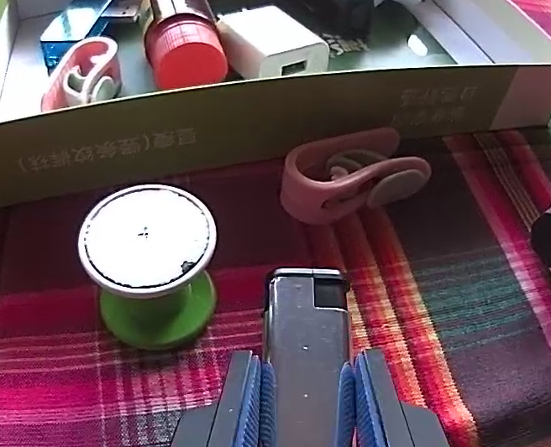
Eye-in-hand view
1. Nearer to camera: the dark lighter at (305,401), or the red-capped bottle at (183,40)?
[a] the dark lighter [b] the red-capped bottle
[a]
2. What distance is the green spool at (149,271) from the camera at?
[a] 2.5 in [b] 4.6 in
[b]
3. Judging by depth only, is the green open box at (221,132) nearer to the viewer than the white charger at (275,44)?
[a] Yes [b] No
[a]
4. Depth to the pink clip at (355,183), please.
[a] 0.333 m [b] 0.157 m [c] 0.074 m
[b]
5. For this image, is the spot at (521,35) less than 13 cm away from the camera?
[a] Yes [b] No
[b]
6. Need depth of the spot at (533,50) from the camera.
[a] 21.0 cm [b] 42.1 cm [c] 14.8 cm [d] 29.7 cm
[a]
